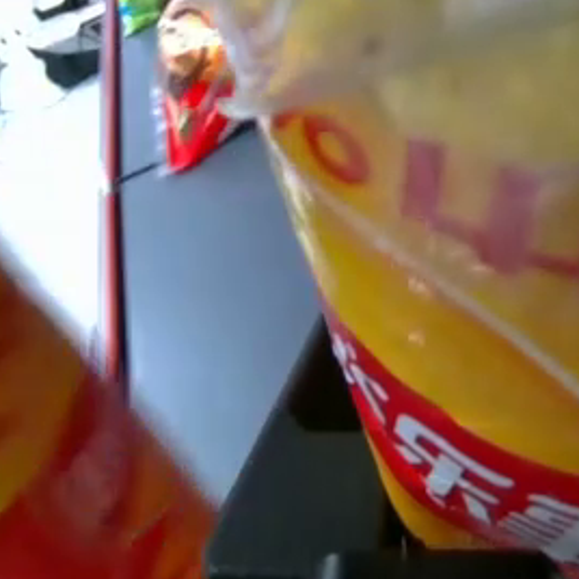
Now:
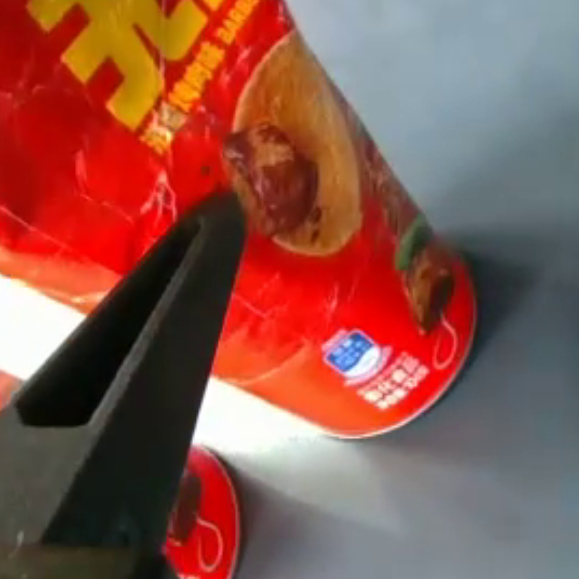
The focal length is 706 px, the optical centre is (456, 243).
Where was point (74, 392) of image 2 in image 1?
on the gripper
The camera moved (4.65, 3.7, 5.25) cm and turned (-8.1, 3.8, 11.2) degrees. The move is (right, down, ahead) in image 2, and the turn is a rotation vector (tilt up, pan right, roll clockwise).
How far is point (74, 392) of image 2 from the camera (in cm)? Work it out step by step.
In image 1: it moves with the camera, so can't triangulate
Estimated depth ≈ 8.3 cm
